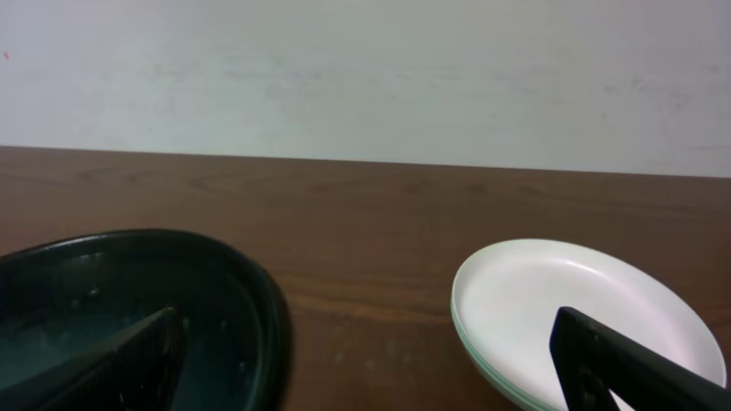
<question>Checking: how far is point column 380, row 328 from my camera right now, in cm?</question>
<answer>32 cm</answer>
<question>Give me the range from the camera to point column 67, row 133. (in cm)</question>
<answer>67 cm</answer>
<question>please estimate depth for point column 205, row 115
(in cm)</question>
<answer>63 cm</answer>
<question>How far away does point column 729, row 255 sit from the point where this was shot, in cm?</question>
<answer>40 cm</answer>
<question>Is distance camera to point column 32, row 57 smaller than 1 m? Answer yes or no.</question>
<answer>yes</answer>
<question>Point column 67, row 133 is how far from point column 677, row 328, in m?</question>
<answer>0.91 m</answer>
